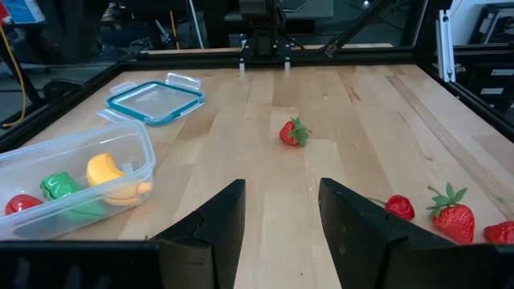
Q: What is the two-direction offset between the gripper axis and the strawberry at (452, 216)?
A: In the wrist camera view, aligning the jaws with the strawberry at (452, 216) takes a move of 15.9 cm to the right and 7.9 cm down.
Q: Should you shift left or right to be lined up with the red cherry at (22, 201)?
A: In the photo, the red cherry at (22, 201) is found to the left of the gripper.
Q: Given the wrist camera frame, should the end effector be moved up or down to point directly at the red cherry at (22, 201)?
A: For the jaws to point directly at the red cherry at (22, 201), the camera frame direction is down.
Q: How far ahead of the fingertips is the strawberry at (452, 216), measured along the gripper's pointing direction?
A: The approach depth from the fingertips to the strawberry at (452, 216) is about 9.6 cm.
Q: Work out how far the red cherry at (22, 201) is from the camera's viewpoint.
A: Relative to the camera, the red cherry at (22, 201) sits at a depth of 25.8 cm.
